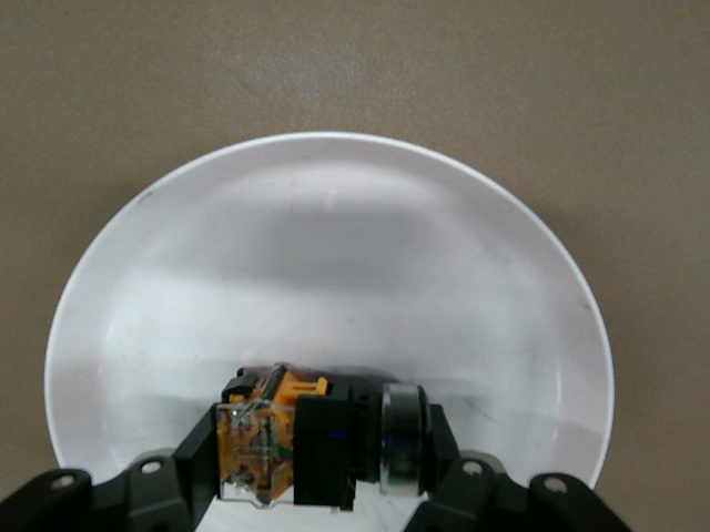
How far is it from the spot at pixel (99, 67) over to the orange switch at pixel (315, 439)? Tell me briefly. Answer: 5.3 inches
